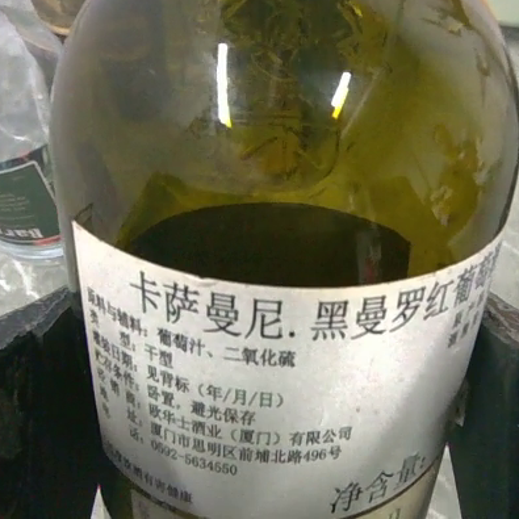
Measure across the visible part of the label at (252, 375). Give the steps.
Physical size ≈ 6.1 cm
Opposite edges: (93, 369), (460, 384)
Size in the image = √((460 - 93)² + (384 - 369)²) = 367 px
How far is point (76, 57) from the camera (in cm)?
7.9
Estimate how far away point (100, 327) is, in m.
0.084
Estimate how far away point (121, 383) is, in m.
0.085
